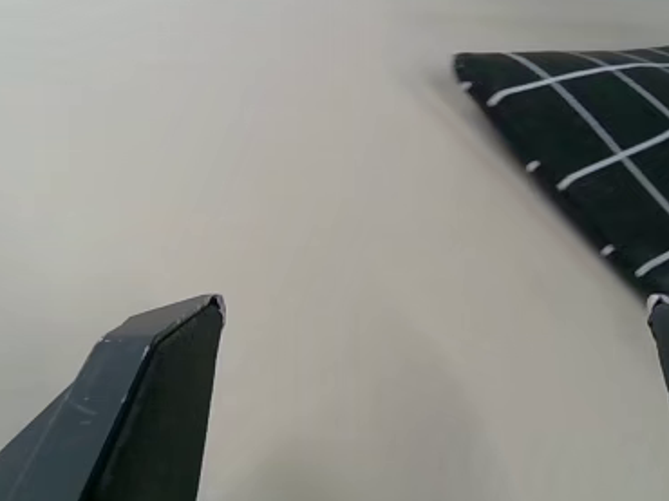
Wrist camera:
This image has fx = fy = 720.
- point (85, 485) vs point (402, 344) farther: Point (402, 344).
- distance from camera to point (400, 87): 9.9 inches.
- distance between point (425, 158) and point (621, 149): 3.0 inches.
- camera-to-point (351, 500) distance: 5.2 inches.
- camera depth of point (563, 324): 7.7 inches.
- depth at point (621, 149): 9.9 inches.
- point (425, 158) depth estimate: 8.9 inches.
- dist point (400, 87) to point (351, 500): 6.2 inches.
